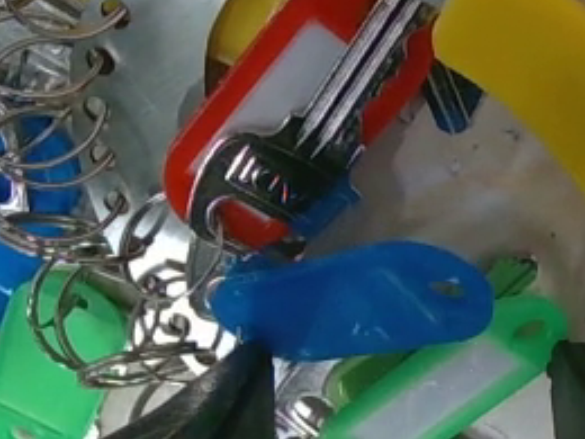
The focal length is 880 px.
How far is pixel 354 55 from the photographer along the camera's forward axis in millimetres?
124

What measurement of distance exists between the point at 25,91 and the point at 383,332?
6.5cm

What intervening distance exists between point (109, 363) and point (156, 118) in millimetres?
48

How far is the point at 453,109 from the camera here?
12.9 cm

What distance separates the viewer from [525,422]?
6.03 inches

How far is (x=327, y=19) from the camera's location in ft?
0.403

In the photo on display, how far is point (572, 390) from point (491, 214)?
30 mm

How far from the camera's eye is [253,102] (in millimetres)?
129

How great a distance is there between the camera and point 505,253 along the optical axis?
0.139 meters

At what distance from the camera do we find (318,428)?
0.156 m

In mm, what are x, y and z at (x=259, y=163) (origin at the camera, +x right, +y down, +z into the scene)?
(-4, -8, 132)

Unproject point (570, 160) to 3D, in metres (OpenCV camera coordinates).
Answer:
(0.039, -0.008, 0.121)

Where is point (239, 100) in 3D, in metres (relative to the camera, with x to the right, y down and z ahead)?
(-0.007, -0.017, 0.130)

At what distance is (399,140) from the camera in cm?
13.5

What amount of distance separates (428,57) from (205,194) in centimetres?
3.9

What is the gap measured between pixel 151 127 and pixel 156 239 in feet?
0.067

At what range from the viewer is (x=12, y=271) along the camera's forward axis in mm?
162
